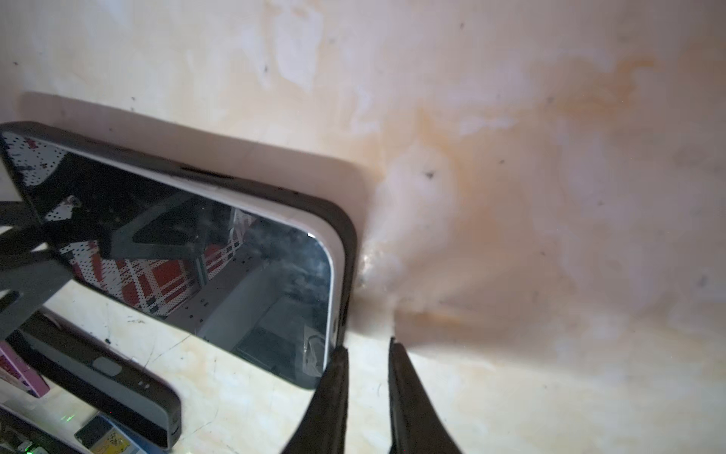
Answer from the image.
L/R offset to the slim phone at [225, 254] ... Left 4.7 centimetres
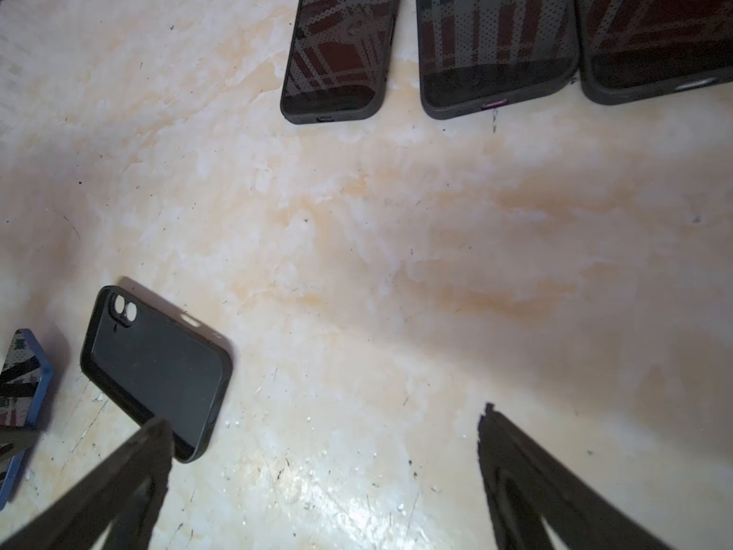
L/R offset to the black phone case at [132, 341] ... Left 15.4 centimetres
